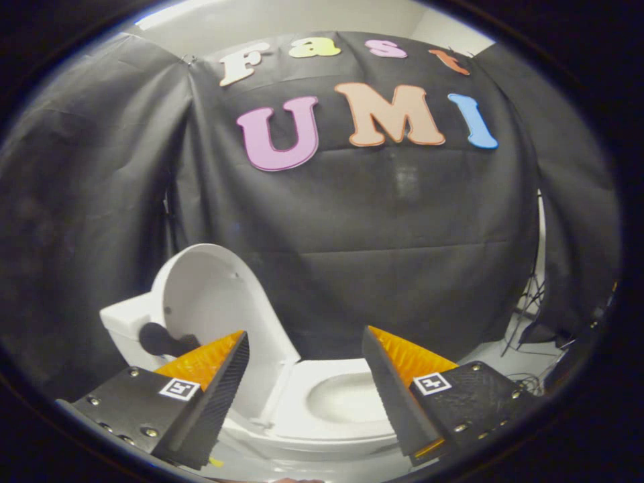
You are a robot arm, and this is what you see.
Is pixel (280,242) in excess of 20 inches from the lens? (yes/no)
=> Yes
Is pixel (212,190) in excess of 60 inches from the lens? (yes/no)
=> No
Is pixel (316,202) in excess of 60 inches from the lens? (yes/no)
=> No
